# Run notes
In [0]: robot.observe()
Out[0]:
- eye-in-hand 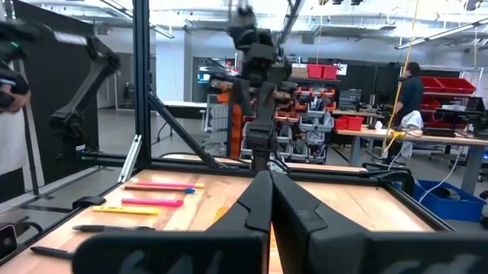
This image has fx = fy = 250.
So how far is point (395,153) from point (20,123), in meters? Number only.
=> 4.00
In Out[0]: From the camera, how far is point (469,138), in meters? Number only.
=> 2.37
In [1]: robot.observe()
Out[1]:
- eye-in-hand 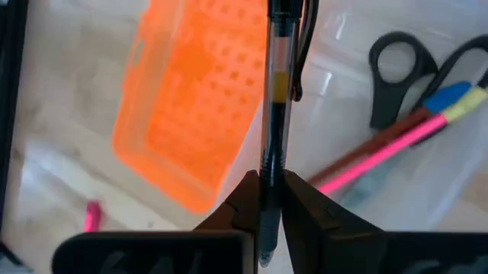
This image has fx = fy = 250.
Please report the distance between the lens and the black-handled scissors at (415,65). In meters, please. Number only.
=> 0.16
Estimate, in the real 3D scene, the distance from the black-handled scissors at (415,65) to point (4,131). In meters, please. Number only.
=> 0.53
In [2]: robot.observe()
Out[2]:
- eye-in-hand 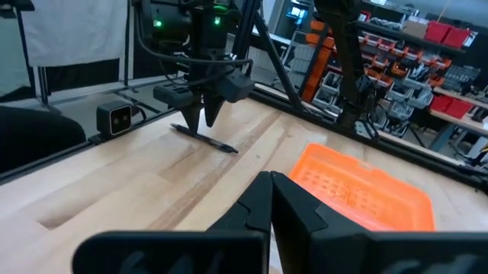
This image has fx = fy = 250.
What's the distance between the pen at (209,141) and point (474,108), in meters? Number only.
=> 2.64
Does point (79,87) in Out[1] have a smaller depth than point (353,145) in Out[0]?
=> Yes
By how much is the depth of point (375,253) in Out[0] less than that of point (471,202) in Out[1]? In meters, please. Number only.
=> 0.12
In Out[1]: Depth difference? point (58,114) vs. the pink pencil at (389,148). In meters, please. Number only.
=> 0.18
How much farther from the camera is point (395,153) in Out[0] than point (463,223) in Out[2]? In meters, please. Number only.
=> 2.70
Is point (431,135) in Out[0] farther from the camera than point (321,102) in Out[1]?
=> Yes
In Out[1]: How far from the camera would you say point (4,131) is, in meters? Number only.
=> 0.38
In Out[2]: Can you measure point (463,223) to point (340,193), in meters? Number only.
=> 0.25
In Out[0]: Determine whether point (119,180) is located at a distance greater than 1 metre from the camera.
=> No
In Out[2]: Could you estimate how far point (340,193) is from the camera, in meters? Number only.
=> 0.42
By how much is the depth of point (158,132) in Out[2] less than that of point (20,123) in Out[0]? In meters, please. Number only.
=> 1.61
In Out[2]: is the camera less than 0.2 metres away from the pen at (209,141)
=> No
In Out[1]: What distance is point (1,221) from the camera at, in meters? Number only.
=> 0.43
